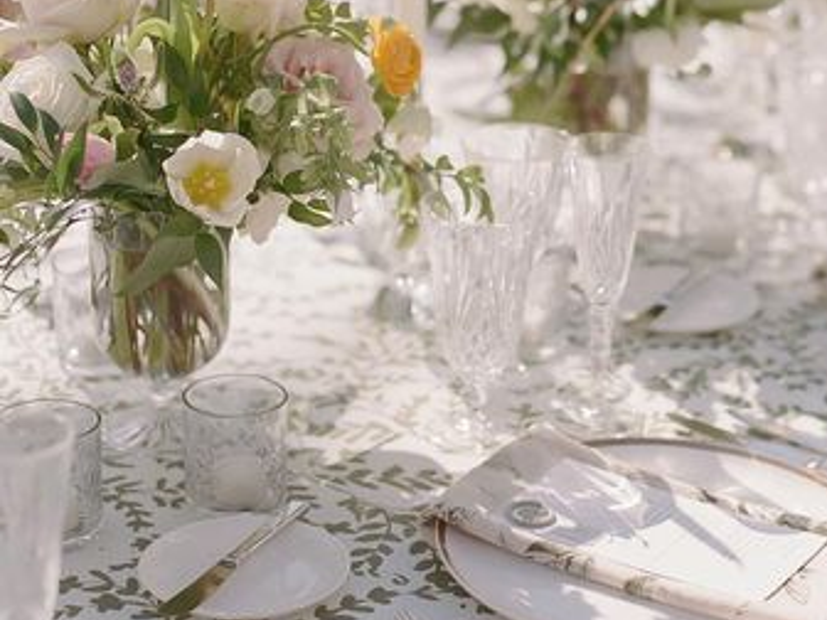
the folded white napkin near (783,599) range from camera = 185.4 centimetres
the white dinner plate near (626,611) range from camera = 186.1 centimetres
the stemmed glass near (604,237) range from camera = 207.0 centimetres
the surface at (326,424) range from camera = 210.5 centimetres
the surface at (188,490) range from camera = 197.6 centimetres
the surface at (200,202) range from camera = 188.2 centimetres
